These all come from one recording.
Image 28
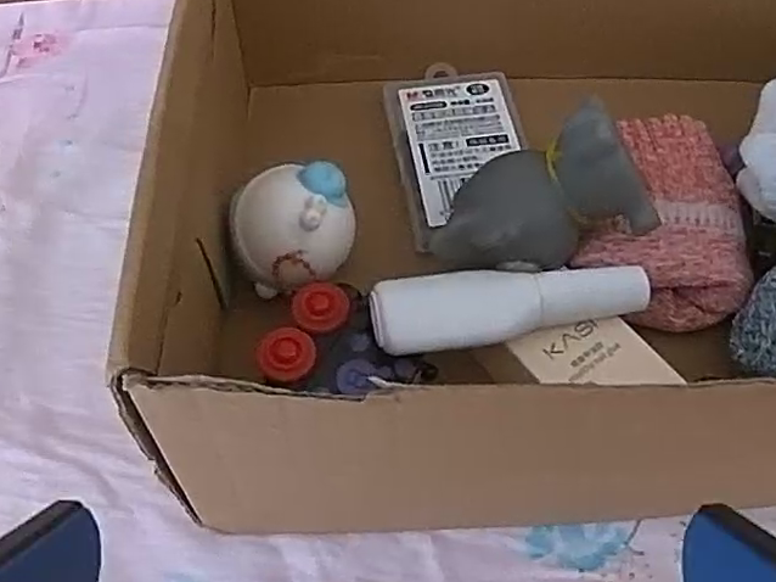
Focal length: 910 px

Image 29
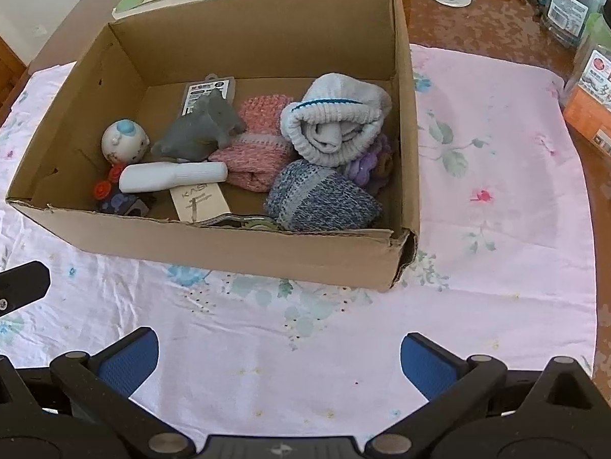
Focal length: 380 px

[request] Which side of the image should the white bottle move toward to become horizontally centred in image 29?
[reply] Right
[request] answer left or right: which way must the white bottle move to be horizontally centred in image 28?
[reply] Left
